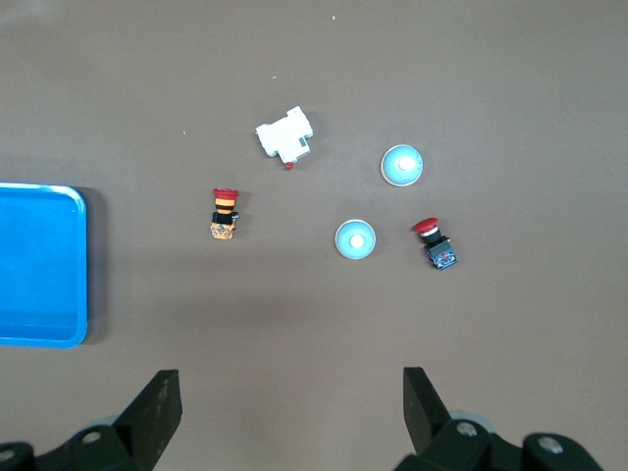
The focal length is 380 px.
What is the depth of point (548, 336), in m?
0.621
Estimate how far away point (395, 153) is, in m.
0.577
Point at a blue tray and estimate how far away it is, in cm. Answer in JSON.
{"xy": [42, 216], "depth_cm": 61.7}
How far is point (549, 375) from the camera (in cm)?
62.8
